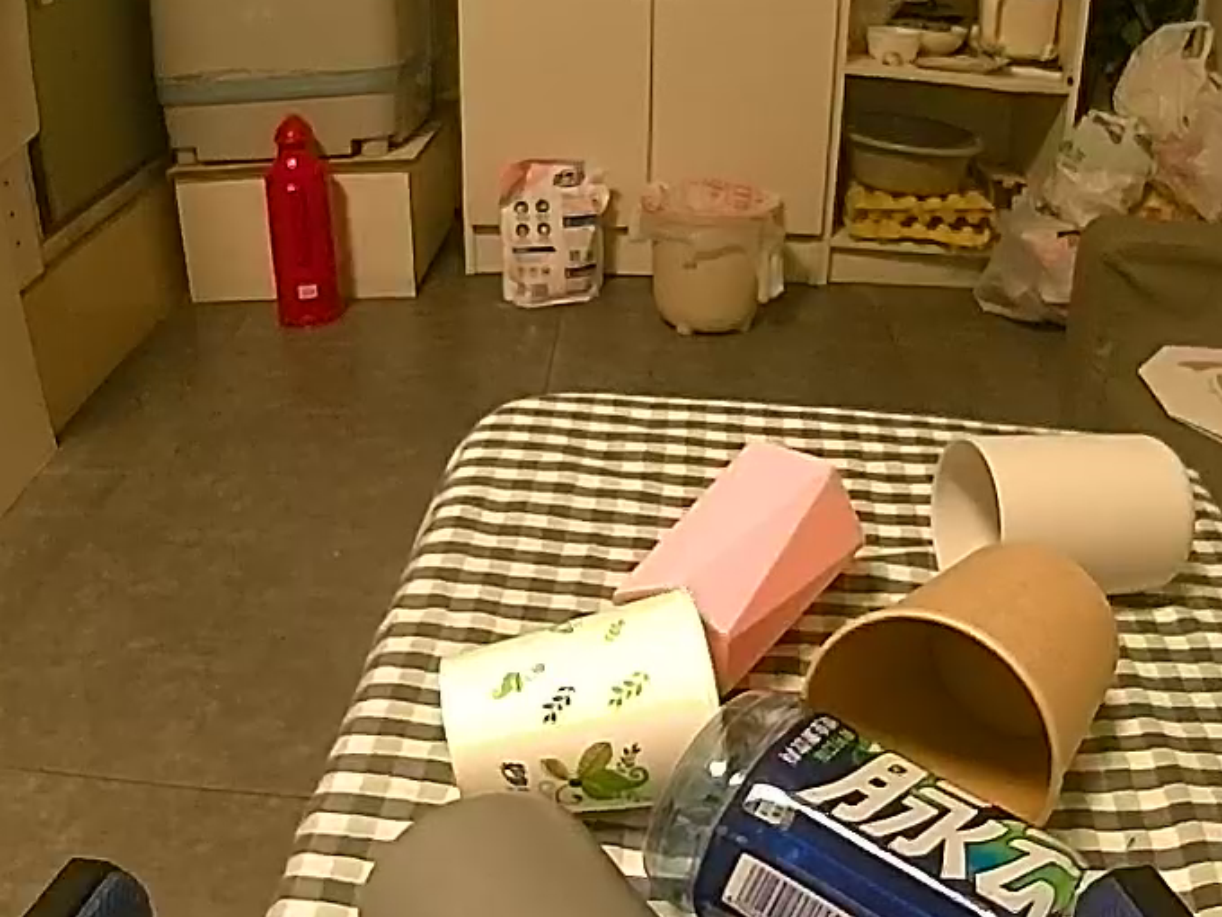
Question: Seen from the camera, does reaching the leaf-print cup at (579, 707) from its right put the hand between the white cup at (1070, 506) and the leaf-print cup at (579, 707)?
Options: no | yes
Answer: yes

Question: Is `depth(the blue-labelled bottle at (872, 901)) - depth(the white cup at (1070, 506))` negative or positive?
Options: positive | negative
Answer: negative

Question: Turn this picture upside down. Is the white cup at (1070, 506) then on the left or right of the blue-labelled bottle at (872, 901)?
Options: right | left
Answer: left

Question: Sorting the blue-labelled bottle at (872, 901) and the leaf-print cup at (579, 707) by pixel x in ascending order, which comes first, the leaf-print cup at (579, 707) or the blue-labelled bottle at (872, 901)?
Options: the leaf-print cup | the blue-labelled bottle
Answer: the leaf-print cup

